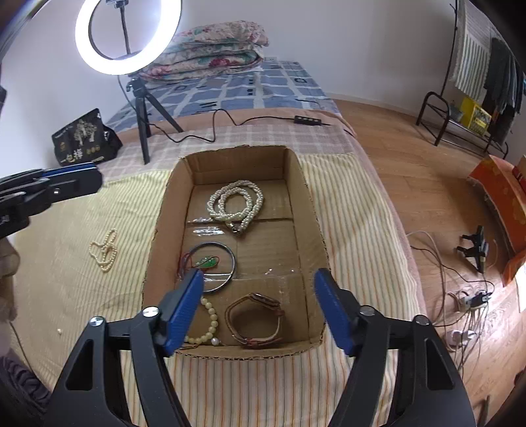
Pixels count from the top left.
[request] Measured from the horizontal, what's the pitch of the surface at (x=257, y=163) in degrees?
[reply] 78
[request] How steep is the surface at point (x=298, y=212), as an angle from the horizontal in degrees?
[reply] 77
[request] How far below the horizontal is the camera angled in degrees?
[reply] 53
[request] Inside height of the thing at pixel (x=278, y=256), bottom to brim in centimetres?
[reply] 5.5
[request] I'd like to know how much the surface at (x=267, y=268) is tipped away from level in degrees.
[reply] 2
